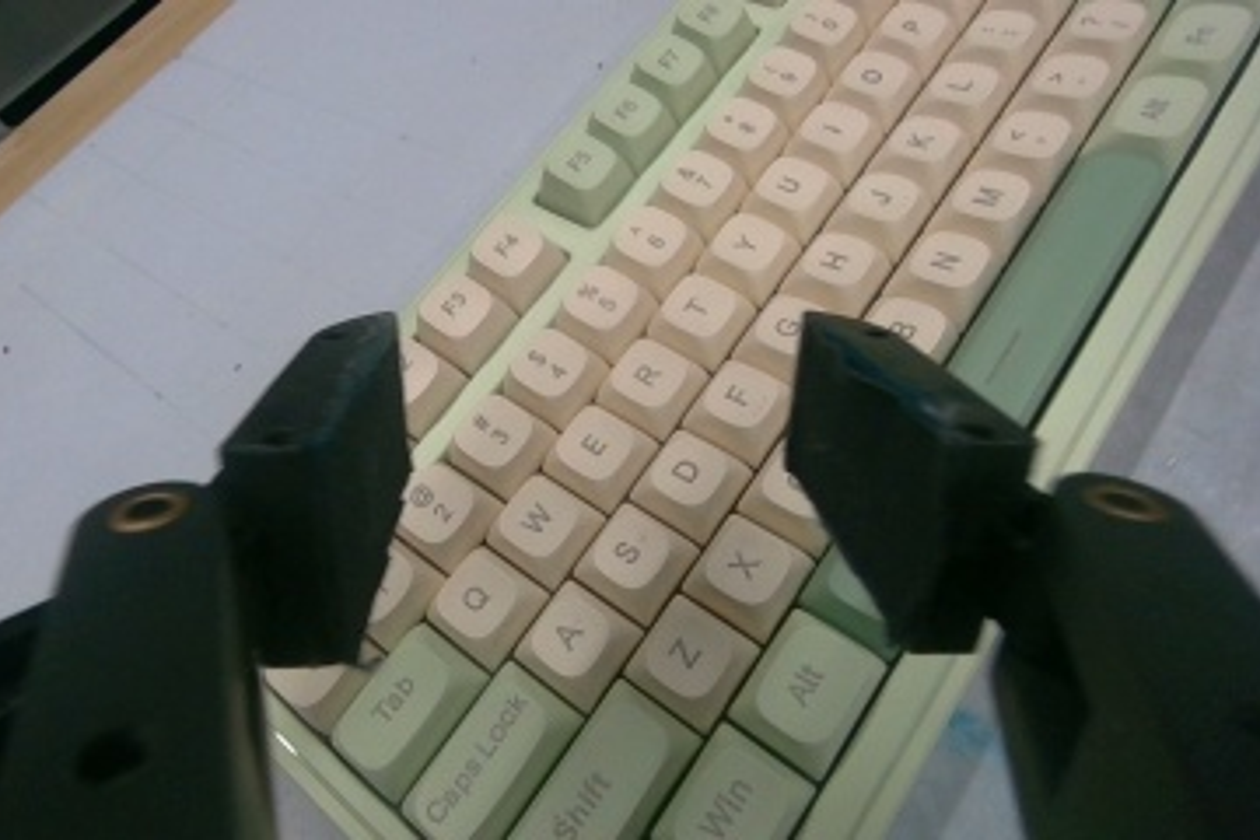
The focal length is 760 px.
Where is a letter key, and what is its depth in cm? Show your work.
Location: (694, 351)
Opposite edges: (665, 298), (734, 338)
Size in pixels = √((734 - 665)² + (338 - 298)²) = 80 px
Actual size ≈ 1.7 cm
Distance from the camera = focal length × actual size / size in pixels = 760 × 1.7 / 80 = 16.1 cm
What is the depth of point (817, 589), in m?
0.13
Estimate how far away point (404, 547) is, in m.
0.15
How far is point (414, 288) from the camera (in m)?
0.23
